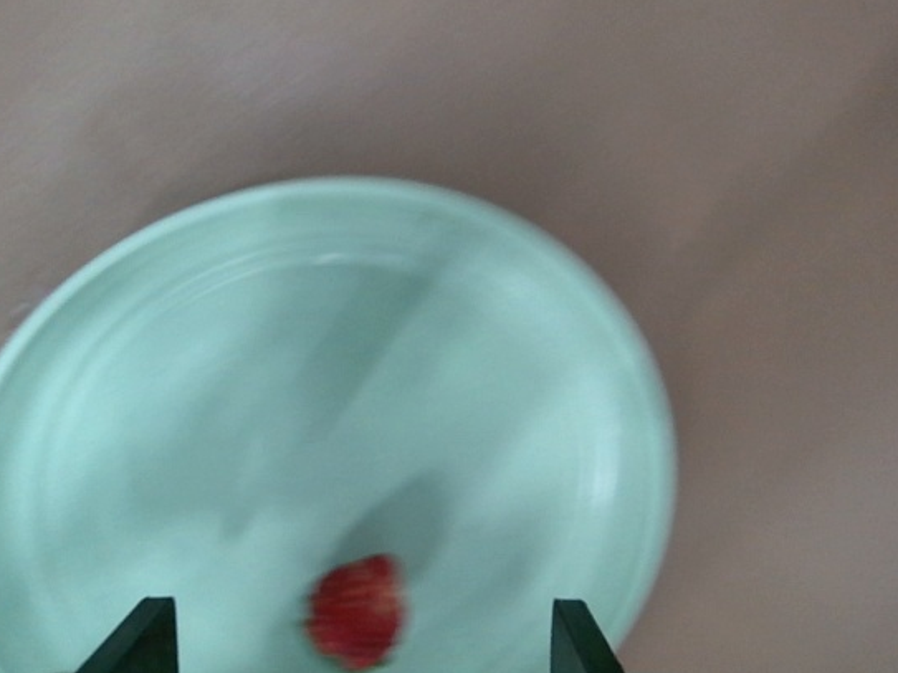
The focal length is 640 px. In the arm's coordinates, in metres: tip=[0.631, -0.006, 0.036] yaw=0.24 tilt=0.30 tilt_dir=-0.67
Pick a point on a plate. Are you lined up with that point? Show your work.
Plate: at (204, 381)
Where the gripper would land: (350, 535)
Offset right in the image ≈ -0.037 m
Offset up in the image ≈ 0.053 m
Image right, in the arm's axes = (cos(yaw), sin(yaw)) = (cos(0.24), sin(0.24)) = (0.971, 0.238)
Image up, in the arm's axes = (-sin(yaw), cos(yaw)) = (-0.238, 0.971)
Move = offset right × image right + offset up × image up = -0.037 × (0.971, 0.238) + 0.053 × (-0.238, 0.971) = (-0.049, 0.043) m
New position = tip + move = (0.631, -0.006) + (-0.049, 0.043) = (0.582, 0.037) m
Length of the move = √((-0.049)² + 0.043²) = 0.065 m
Lined up (within 0.02 m)? 0.065 ≥ 0.02, so no
